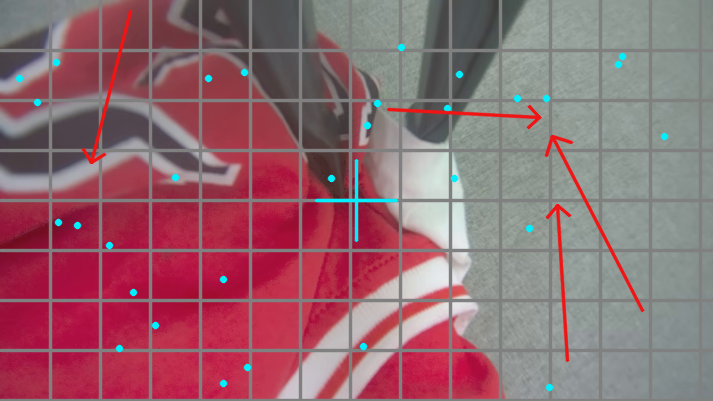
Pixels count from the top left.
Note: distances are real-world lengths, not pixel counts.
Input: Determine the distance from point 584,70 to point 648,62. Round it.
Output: Approximately 5 cm.
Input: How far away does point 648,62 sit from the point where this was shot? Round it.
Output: About 14 cm from the camera.
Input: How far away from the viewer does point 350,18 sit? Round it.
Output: 12 cm or so.
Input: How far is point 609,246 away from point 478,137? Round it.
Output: They're about 8 cm apart.
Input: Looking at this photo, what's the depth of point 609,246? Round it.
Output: 12 cm from the camera.
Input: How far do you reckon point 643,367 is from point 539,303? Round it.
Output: The distance is about 7 cm.
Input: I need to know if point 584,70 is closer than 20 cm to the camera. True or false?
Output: True.
